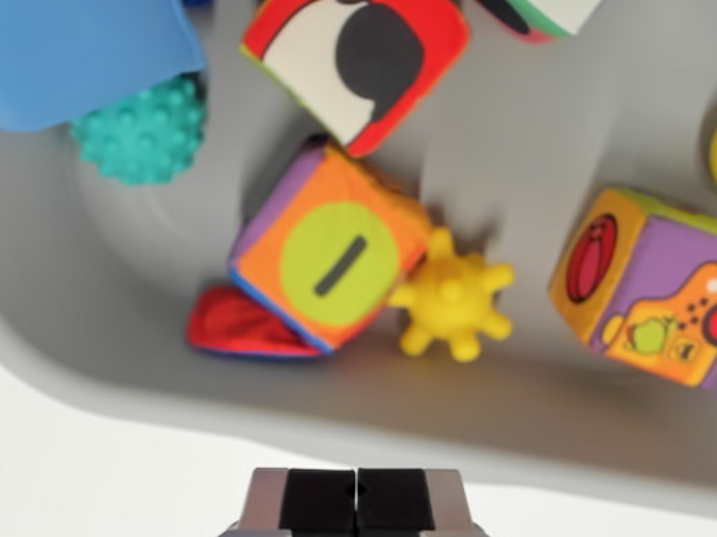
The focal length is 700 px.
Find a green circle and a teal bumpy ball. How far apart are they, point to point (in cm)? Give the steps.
Green circle: at (340, 261), depth ≈ 35.4 cm
Teal bumpy ball: at (142, 140), depth ≈ 34.6 cm
Offset in the image plane ≈ 11.4 cm
Depth offset = 35.4 - 34.6 = 0.8 cm
Total distance = sqrt(offset in the image plane^2 + depth offset^2) = sqrt(11.4^2 + 0.8^2) = 11.4 cm
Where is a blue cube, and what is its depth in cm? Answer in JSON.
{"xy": [51, 46], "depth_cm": 29.3}
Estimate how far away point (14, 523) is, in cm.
49.8
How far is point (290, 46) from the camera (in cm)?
31.6
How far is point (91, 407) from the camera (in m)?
0.336
